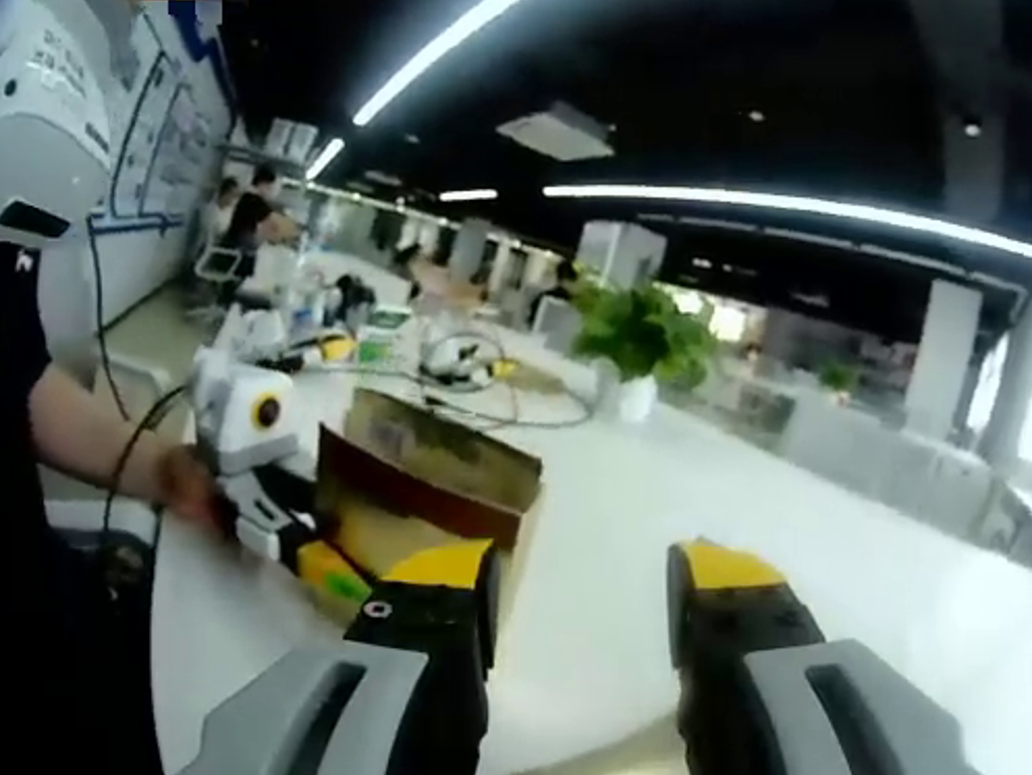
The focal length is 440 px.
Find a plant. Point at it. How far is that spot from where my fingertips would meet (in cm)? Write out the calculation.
Where the fingertips would meet: at (612, 528), depth ≈ 12.8 cm
Plant: at (636, 327), depth ≈ 93.2 cm
Ahead = object depth - fingertip depth = 93.2 - 12.8 = 80.4 cm
Right of the fingertips ≈ 11.6 cm
Down from the fingertips ≈ -10.0 cm
Distance = sqrt(ahead^2 + right^2 + down^2) = sqrt(80.4^2 + 11.6^2 + (-10.0)^2) = 81.8 cm
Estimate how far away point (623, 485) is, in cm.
65.2
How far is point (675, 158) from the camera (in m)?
4.076
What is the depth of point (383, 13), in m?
2.503
